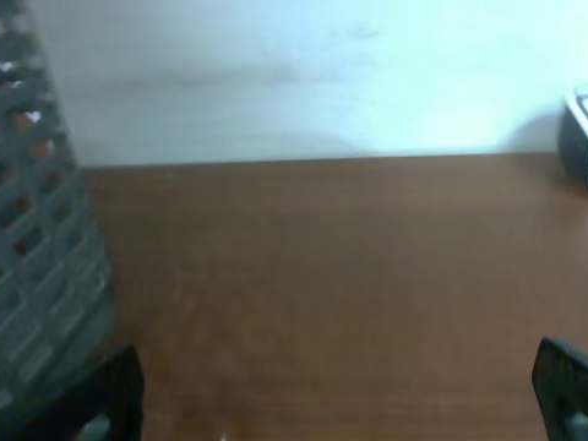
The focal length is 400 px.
Estimate the distance between the fingertips and the grey perforated plastic basket at column 30, row 310.
=> Around 24.8 centimetres
